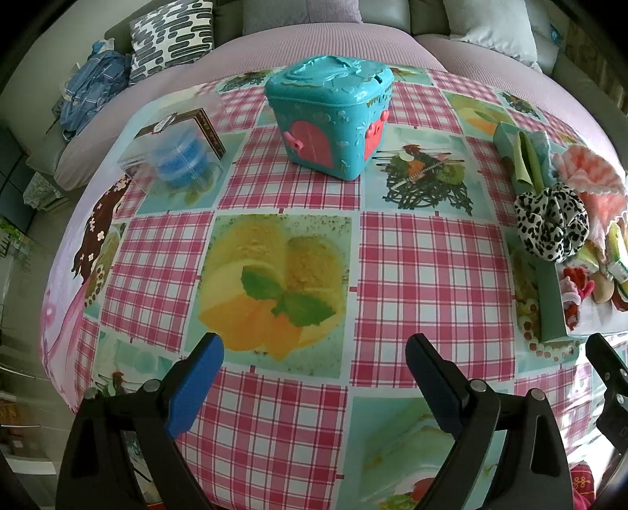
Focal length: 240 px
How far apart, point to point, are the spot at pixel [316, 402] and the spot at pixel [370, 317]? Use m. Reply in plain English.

Measured point to point, the spot at pixel [316, 402] and the spot at pixel [370, 317] are 0.063 m apart.

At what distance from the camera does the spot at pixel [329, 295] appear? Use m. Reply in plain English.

The spot at pixel [329, 295] appears at a camera distance of 0.156 m.

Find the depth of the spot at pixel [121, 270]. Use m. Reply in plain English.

The estimated depth of the spot at pixel [121, 270] from the camera is 0.190 m.

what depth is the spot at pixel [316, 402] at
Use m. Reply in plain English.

The spot at pixel [316, 402] lies at roughly 0.130 m from the camera.

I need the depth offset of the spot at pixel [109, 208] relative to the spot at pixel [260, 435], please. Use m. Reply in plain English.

From the viewpoint, the spot at pixel [109, 208] is farther than the spot at pixel [260, 435] by approximately 0.105 m.

